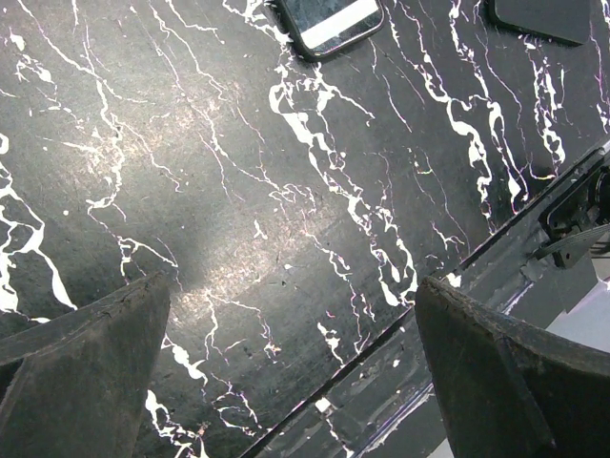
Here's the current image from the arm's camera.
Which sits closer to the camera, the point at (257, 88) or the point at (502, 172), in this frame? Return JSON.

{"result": "point at (257, 88)"}

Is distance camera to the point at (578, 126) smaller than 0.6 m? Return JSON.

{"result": true}

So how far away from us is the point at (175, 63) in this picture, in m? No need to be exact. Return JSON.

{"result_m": 0.27}

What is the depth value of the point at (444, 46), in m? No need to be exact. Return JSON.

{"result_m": 0.37}

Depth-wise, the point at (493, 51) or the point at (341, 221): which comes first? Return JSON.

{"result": "point at (341, 221)"}

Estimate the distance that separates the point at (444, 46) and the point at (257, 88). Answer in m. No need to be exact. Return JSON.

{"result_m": 0.19}

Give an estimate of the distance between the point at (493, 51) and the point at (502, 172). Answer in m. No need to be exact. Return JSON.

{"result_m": 0.12}

